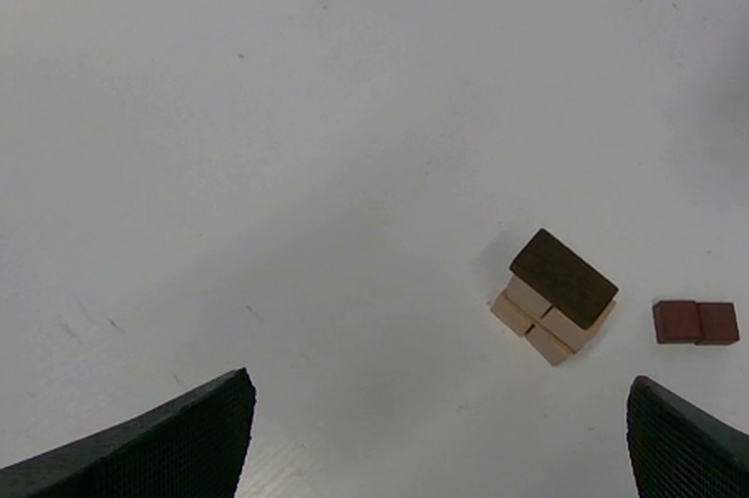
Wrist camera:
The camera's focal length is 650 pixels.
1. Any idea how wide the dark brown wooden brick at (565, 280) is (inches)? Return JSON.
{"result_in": 1.3}
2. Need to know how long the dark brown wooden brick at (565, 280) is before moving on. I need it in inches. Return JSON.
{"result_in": 2.4}
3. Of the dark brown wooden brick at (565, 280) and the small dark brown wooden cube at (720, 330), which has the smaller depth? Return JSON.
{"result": "dark brown wooden brick"}
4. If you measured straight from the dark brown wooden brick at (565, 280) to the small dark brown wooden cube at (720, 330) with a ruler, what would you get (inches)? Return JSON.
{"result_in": 6.3}
